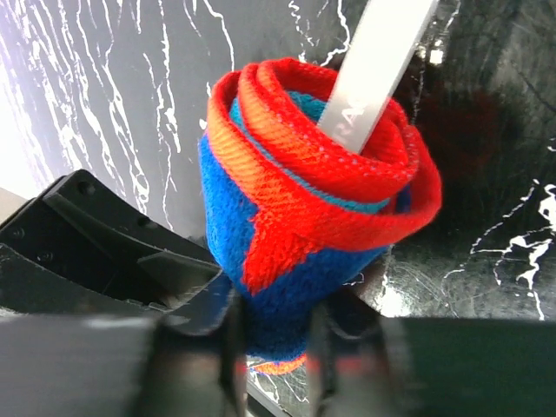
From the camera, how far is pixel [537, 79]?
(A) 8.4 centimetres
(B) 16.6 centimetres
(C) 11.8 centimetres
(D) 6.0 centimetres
A

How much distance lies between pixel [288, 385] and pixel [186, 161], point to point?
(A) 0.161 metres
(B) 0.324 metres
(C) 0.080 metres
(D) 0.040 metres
A

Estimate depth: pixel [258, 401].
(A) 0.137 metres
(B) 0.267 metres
B

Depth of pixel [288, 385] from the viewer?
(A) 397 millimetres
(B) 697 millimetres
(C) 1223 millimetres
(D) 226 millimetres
D

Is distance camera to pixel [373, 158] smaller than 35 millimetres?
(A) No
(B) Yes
A

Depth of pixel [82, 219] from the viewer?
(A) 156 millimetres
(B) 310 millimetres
A

